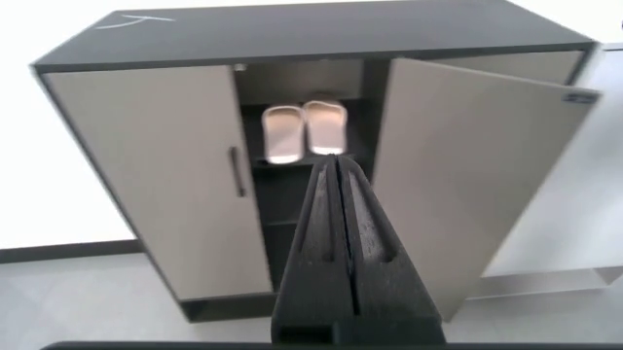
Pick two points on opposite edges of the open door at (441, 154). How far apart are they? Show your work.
Physical size: about 20.7 cm
Opposite edges: (382, 116), (524, 209)
Apparent size = sqrt((524 - 382)^2 + (209 - 116)^2) = 170 px
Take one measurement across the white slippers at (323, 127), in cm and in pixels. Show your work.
Physical size: about 5.7 cm
Opposite edges: (308, 127), (345, 127)
Apparent size = 345 - 308 = 37 px
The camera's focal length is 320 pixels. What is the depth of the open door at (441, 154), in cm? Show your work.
Distance = focal length * physical size / apparent size = 320 * 20.7 / 170 = 39.0 cm
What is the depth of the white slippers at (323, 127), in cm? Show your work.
Distance = focal length * physical size / apparent size = 320 * 5.7 / 37 = 49.3 cm
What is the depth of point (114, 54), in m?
0.33
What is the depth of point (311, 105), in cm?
51.3
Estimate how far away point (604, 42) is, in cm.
36.2
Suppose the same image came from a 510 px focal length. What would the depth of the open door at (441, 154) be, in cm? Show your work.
Distance = focal length * physical size / apparent size = 510 * 20.7 / 170 = 62.1 cm
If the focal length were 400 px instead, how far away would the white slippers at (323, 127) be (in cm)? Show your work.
Distance = focal length * physical size / apparent size = 400 * 5.7 / 37 = 61.6 cm
